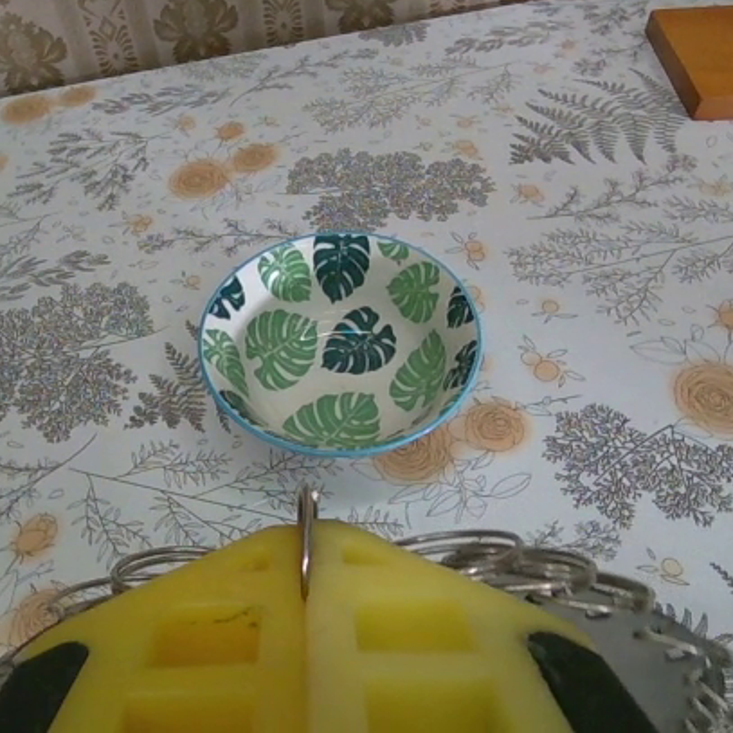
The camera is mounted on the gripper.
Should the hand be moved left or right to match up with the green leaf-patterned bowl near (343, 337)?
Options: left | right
right

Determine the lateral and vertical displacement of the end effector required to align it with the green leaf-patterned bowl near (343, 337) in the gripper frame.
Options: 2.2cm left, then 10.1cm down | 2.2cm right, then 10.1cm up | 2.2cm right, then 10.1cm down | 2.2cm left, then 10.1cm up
2.2cm right, then 10.1cm down

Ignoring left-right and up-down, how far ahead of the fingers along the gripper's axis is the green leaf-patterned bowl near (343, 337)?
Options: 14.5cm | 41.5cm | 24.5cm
24.5cm

